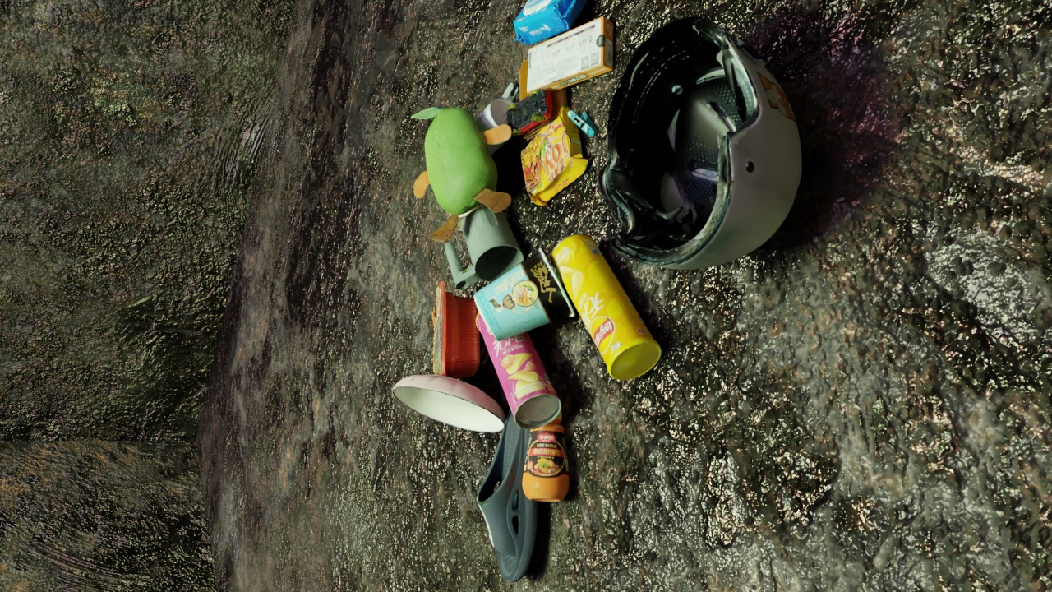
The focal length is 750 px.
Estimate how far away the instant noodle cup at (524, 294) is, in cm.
108.3
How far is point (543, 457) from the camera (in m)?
1.054
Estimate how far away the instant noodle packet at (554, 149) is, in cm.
116.1
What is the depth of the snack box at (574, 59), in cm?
113.8
